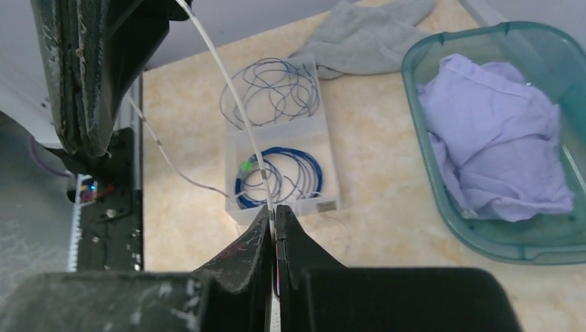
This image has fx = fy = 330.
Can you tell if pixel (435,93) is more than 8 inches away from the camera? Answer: Yes.
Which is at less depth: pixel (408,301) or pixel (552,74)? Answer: Pixel (408,301).
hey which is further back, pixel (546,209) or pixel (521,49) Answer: Pixel (521,49).
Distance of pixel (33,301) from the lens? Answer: Approximately 1.2 inches.
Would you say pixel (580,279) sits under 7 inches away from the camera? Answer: No.
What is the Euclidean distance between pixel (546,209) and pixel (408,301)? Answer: Approximately 18.6 inches.
